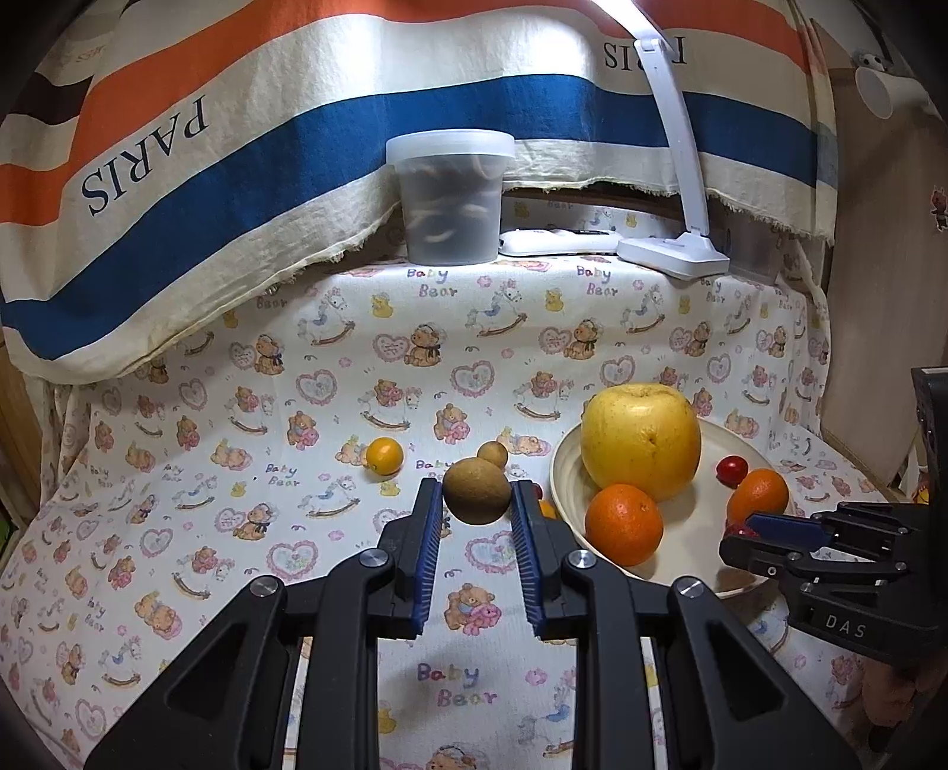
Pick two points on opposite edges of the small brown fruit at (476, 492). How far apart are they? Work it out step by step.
Actual size: about 2.3 cm
Endpoints: (476, 457), (476, 524)
Size in the image = 524 - 457 = 67 px
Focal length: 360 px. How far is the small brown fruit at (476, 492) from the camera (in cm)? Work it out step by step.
Depth = focal length * actual size / size in the image = 360 * 2.3 / 67 = 12.4 cm
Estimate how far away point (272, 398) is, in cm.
28.5
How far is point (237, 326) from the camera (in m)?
0.251
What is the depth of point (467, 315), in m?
0.272
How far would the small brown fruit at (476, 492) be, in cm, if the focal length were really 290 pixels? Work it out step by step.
Depth = focal length * actual size / size in the image = 290 * 2.3 / 67 = 10.0 cm
